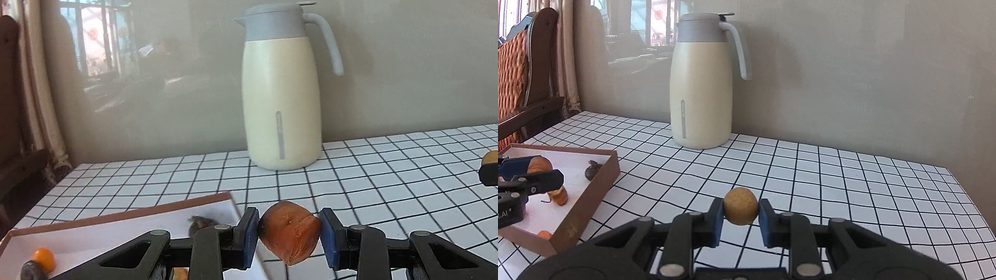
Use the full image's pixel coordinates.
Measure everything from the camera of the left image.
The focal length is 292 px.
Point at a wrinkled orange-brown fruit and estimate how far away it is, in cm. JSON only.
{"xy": [290, 249], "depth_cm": 12.8}
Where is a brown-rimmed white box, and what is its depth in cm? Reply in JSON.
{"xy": [135, 214], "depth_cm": 30.9}
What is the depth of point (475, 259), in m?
0.070
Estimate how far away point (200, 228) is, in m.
0.312
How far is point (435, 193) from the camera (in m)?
0.382
